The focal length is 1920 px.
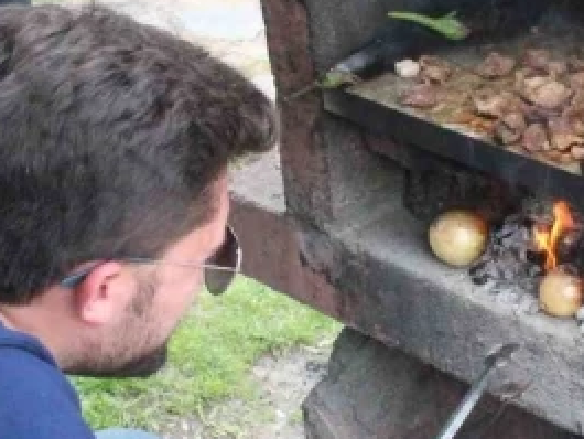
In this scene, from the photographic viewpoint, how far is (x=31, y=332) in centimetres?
214

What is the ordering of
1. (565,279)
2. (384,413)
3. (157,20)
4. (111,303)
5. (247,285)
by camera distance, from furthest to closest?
(157,20) → (247,285) → (384,413) → (565,279) → (111,303)

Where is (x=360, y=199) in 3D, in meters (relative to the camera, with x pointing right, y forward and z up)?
(0.11, 3.12, 0.03)

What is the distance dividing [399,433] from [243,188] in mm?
499

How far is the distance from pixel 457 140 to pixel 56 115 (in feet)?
2.95

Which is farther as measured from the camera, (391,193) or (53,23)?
(391,193)

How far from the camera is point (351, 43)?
119 inches

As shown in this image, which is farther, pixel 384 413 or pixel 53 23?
pixel 384 413

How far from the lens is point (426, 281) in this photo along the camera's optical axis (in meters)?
2.94

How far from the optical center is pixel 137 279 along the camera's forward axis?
6.93ft

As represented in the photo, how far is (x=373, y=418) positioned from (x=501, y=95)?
681 mm

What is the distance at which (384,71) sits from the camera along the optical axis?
9.88 ft

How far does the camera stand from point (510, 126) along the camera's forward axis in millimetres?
2767

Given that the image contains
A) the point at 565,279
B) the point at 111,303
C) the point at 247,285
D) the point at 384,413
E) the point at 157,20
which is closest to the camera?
the point at 111,303

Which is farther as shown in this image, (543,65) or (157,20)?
(157,20)

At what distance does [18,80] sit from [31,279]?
211 millimetres

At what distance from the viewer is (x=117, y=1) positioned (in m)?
6.21

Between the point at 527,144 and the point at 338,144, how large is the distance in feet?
1.36

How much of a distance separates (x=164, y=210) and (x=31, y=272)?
0.15 metres

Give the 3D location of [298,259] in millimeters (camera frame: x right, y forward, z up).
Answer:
(11, 3199, -66)

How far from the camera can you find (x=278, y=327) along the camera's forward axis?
4171 millimetres

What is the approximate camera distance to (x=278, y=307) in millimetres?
4265

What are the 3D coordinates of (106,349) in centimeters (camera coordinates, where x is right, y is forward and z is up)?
(-21, 219, -15)
